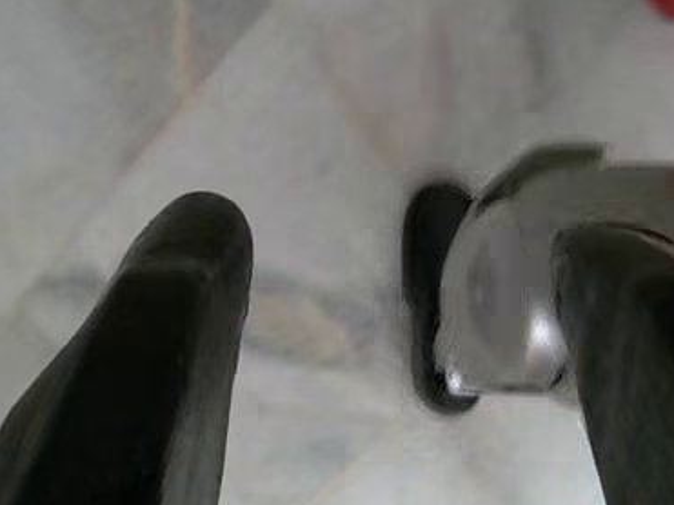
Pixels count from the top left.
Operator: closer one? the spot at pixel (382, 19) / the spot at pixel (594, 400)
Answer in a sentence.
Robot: Pretty sure it's the spot at pixel (594, 400).
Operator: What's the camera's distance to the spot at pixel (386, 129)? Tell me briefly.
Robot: 635 mm from the camera.
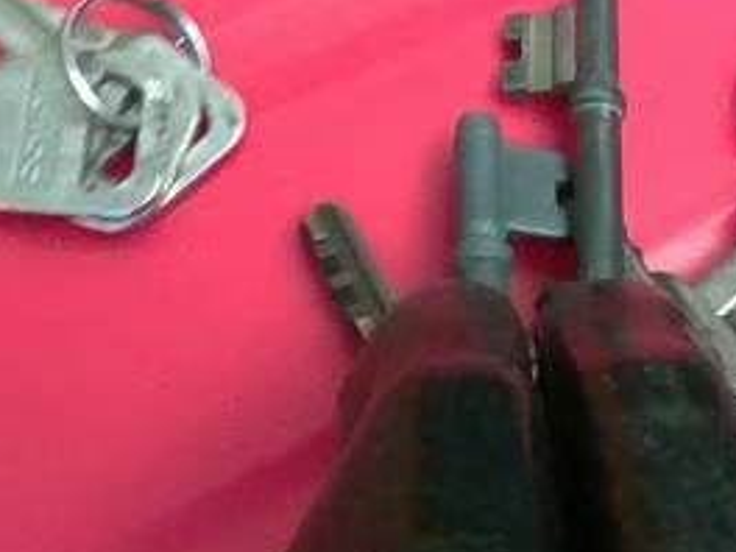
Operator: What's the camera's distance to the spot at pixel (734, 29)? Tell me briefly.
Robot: 132 mm from the camera.
